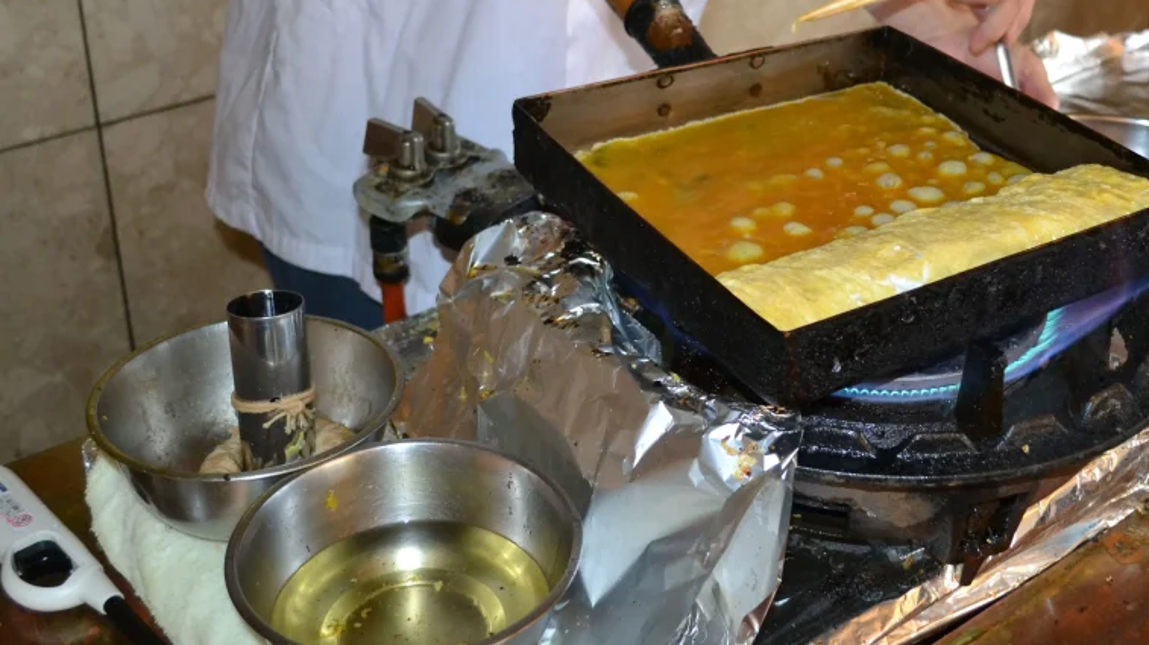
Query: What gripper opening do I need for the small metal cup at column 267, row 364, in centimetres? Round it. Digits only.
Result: 4
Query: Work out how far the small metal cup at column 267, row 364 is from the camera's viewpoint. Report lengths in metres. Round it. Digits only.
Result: 1.00
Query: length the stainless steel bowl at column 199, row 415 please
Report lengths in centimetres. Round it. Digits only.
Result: 15
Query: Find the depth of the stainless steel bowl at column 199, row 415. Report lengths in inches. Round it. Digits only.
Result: 41
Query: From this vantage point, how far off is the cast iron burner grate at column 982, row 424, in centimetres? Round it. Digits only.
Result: 101
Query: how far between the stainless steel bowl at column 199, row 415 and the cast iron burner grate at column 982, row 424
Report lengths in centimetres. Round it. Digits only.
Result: 39
